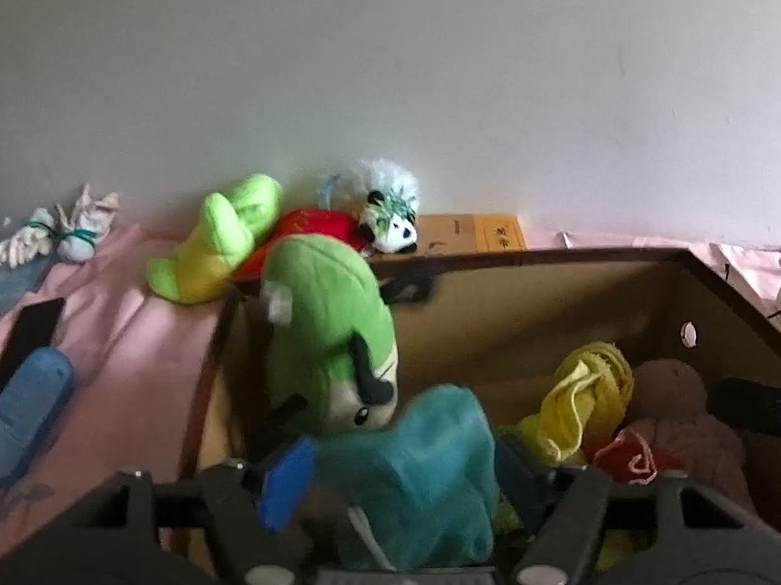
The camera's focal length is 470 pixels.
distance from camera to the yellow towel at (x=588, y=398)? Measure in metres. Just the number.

0.248

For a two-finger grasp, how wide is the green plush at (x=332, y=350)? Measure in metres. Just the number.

0.059

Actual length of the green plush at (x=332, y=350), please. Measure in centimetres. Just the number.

9.3

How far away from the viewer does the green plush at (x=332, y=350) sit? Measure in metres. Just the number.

0.205

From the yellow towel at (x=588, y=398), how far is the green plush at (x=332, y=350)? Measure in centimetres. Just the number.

14.5

